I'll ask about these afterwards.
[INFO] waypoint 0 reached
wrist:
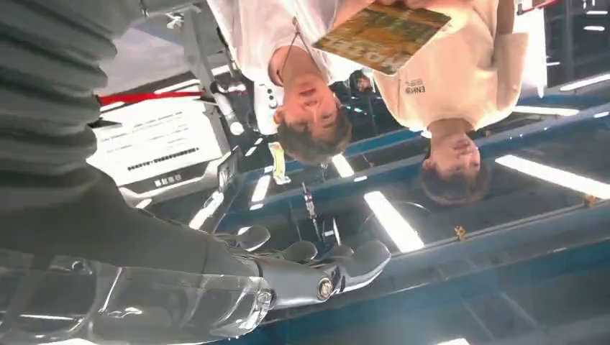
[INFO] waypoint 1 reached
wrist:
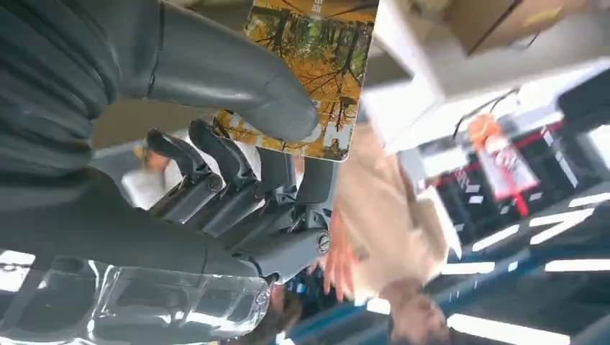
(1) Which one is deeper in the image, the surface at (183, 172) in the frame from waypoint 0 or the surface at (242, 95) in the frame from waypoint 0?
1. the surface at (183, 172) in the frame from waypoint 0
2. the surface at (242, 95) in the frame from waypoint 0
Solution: 1
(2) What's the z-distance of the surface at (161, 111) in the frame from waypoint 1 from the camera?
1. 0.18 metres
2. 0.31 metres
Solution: 2
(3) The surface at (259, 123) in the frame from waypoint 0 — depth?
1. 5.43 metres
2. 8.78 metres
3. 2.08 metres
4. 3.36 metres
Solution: 3
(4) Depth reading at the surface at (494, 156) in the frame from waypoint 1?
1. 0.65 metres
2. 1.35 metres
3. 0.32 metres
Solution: 1
